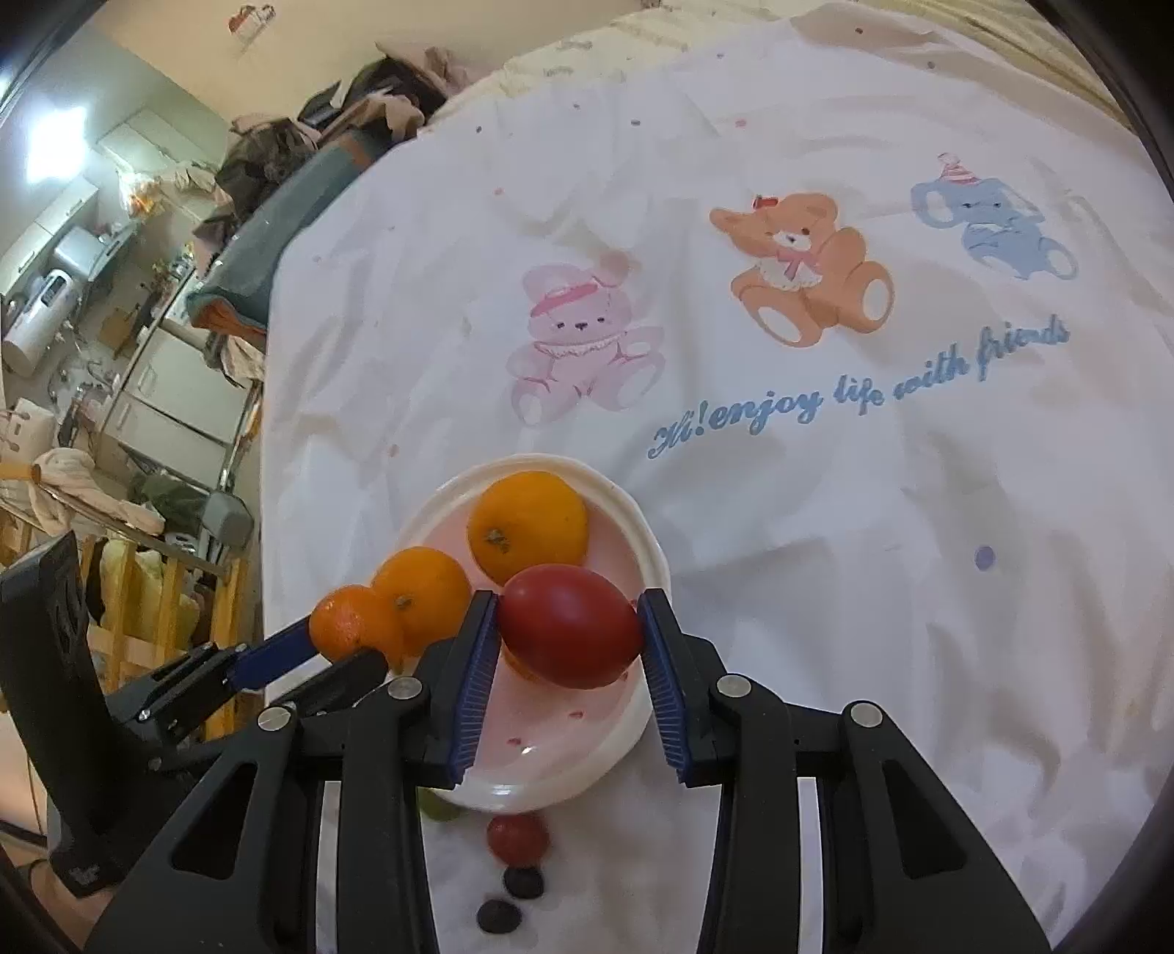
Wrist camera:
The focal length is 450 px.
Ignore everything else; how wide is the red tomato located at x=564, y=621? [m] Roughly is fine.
~0.04 m.

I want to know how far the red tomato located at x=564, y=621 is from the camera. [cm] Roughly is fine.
~10 cm.

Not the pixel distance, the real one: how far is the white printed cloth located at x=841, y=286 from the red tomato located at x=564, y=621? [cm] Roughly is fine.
~24 cm.

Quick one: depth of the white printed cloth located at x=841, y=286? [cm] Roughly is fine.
~21 cm.

